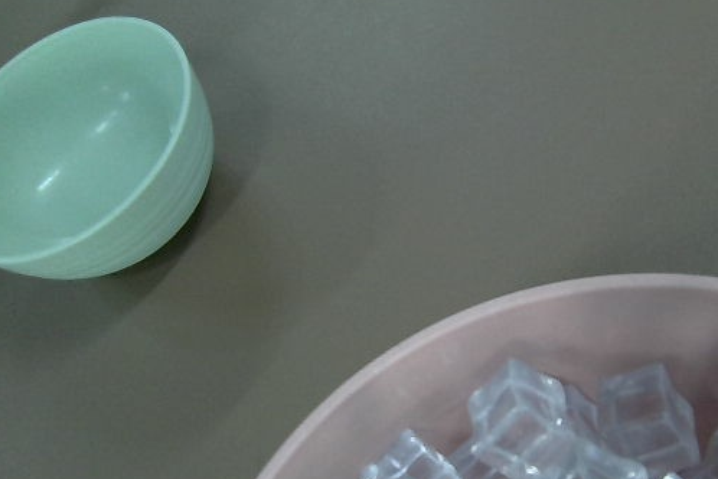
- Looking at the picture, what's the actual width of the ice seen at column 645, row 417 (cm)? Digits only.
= 2.4
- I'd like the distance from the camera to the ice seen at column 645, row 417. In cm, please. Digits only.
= 17.5
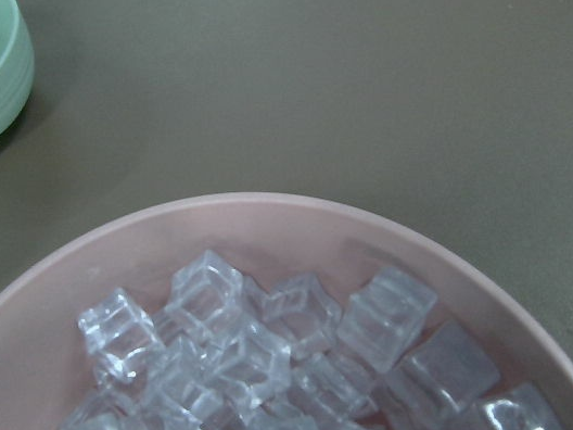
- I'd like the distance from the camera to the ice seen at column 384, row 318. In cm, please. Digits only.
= 15.9
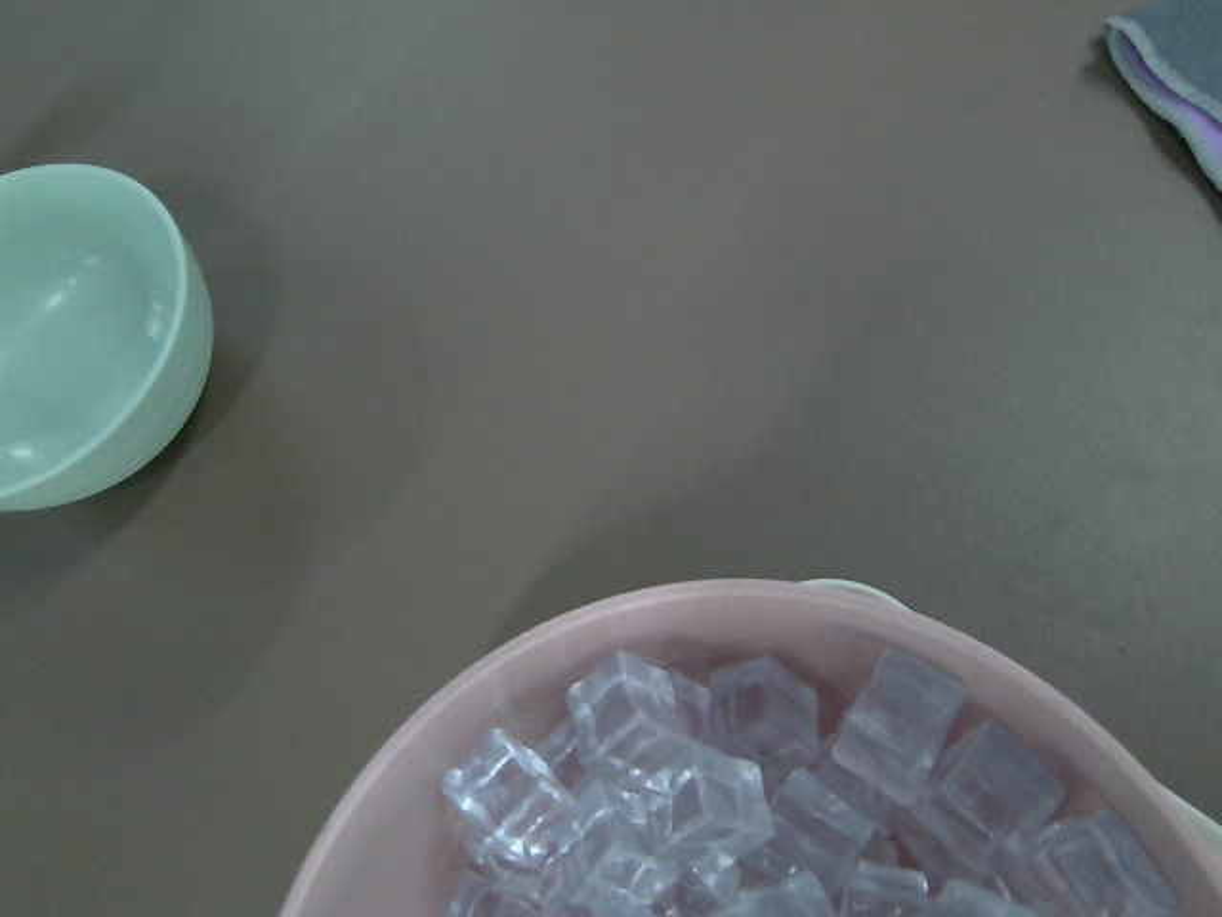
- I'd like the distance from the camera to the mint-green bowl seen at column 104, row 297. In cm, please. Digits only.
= 35.9
